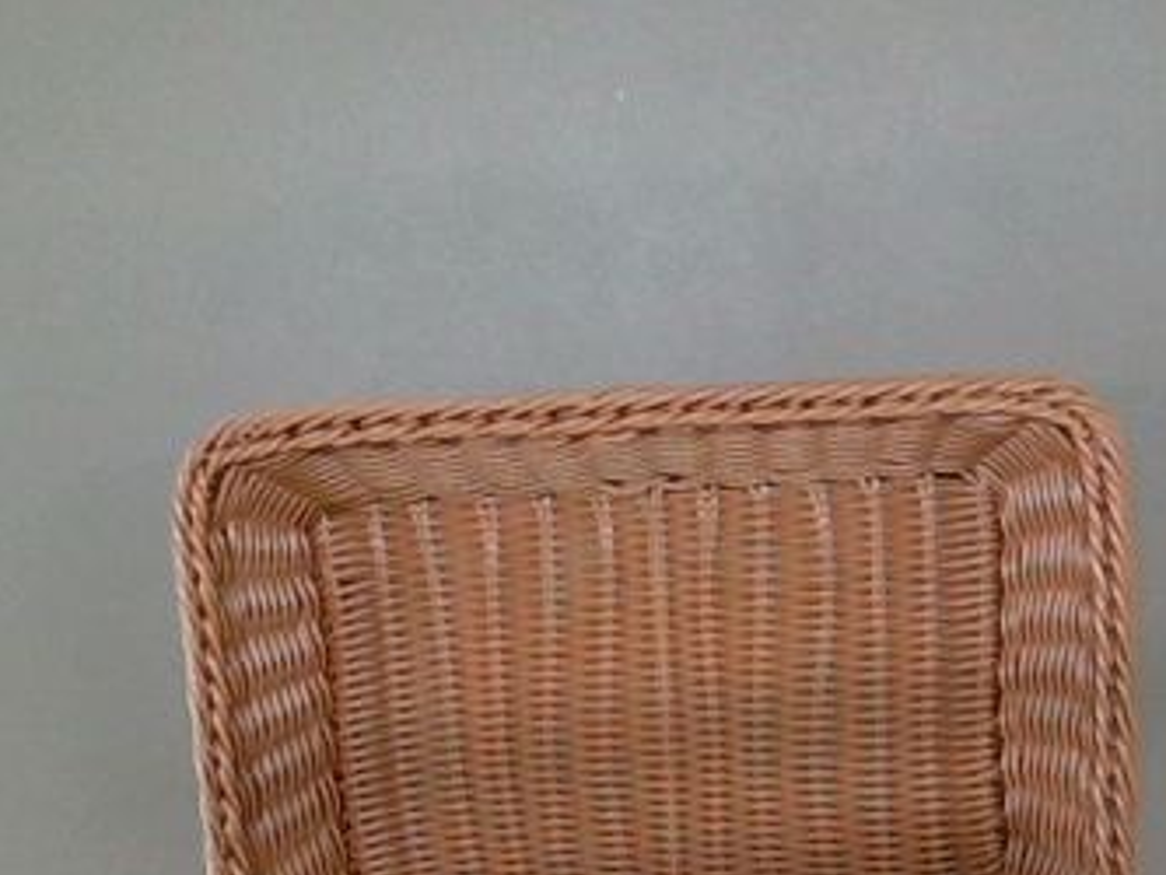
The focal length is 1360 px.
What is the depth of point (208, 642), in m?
0.490
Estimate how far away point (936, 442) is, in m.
0.514
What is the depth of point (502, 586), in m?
0.545
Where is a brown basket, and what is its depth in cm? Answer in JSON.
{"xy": [635, 712], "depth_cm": 55.1}
